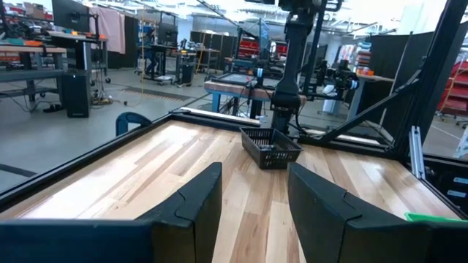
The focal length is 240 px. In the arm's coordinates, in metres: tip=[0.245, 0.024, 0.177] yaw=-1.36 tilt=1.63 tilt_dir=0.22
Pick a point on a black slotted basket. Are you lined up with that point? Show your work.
Black slotted basket: pixel (272, 159)
Going straight down, the gripper lands: below the image
Error right in the image ~ 0.089 m
Error up in the image ~ 0.404 m
Image right, in the arm's axes = (cos(yaw), sin(yaw)) = (cos(-1.36), sin(-1.36)) = (0.209, -0.978)
Image up, in the arm's axes = (-sin(yaw), cos(yaw)) = (0.978, 0.209)
Move = error right * image right + error up * image up = 0.089 * (0.209, -0.978) + 0.404 * (0.978, 0.209) = (0.414, -0.003) m
Goal = tip + move = (0.245, 0.024) + (0.414, -0.003) = (0.659, 0.021) m
Distance to move = sqrt(0.414**2 + (-0.003)**2) = 0.414 m
Lined up (within 0.02 m)? 0.414 >= 0.02, so no
